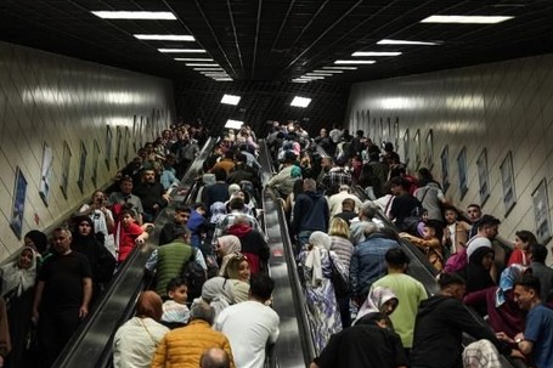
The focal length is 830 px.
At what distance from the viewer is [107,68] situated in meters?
18.0

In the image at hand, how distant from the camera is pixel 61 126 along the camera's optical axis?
1397 centimetres

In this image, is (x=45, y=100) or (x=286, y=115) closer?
(x=45, y=100)

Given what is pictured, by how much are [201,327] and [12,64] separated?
7648 millimetres

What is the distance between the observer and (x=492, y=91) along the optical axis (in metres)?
14.1

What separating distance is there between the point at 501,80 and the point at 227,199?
490 centimetres

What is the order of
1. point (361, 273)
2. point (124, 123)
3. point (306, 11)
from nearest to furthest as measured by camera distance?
1. point (361, 273)
2. point (306, 11)
3. point (124, 123)

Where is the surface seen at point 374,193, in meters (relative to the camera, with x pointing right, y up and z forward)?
(1.80, -0.18, 15.35)

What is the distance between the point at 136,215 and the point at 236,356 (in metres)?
6.22

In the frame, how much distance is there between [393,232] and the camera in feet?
34.1

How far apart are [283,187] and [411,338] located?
7632mm

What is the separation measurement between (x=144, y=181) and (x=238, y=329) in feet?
26.4

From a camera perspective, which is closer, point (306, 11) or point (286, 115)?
point (306, 11)

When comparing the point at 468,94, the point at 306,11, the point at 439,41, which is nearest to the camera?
the point at 306,11

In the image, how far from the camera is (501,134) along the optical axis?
44.7ft

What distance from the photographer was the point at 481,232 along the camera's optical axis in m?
8.55

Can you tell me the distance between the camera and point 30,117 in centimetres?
1223

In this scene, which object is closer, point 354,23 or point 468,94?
point 354,23

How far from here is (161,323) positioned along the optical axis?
6.07 m

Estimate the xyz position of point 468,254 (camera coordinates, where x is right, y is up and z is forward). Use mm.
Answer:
(1872, -691, 8198)

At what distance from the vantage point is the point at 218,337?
16.4 feet

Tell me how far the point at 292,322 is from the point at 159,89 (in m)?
20.3

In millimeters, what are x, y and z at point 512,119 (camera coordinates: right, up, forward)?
(3650, 997, 13093)
